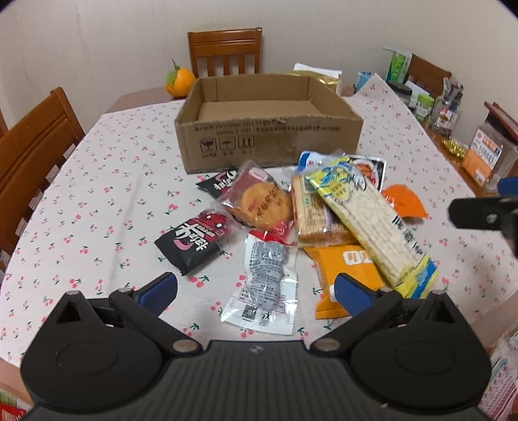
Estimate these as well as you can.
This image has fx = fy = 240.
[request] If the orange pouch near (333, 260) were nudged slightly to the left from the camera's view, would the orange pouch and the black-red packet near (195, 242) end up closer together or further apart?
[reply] closer together
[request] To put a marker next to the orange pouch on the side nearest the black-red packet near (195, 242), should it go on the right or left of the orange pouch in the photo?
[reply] left
